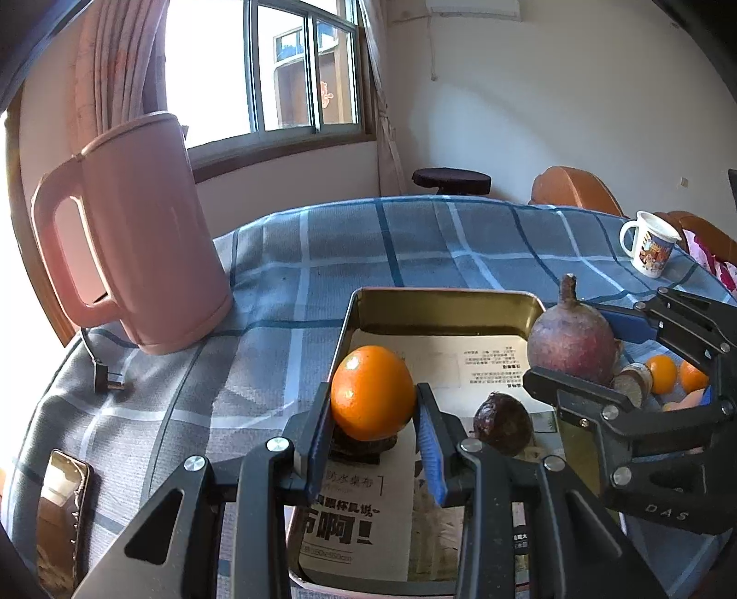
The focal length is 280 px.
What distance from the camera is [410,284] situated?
0.306 meters

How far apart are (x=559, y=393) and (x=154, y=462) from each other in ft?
0.799

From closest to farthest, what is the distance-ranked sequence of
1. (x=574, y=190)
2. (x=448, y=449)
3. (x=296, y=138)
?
(x=448, y=449) → (x=574, y=190) → (x=296, y=138)

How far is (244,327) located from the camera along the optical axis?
0.258 meters

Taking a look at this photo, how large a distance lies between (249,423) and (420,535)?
0.130 meters

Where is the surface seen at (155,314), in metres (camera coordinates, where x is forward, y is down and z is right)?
(0.214, -0.003, -0.206)

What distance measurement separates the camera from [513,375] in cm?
19.4

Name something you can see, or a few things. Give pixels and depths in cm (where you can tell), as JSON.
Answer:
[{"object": "purple fruit", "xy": [571, 340], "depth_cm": 10.1}, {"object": "phone", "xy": [61, 512]}, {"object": "metal tray", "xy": [442, 299], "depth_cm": 21.6}, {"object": "dark wrinkled fruit", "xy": [501, 423], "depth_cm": 13.7}, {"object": "pink kettle", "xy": [139, 235], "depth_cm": 17.7}, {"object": "printed mug", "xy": [650, 249]}]

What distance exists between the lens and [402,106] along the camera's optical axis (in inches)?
79.26

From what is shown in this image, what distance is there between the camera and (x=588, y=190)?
980mm

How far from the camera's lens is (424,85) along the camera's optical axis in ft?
5.956

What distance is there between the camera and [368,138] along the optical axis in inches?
76.23

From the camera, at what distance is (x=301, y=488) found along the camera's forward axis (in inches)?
2.54

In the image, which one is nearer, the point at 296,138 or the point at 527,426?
the point at 527,426

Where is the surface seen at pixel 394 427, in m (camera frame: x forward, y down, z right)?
(0.099, 0.040, 0.009)

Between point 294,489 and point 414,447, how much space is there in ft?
0.356

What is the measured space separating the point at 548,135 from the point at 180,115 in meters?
2.501

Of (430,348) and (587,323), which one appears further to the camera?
(430,348)
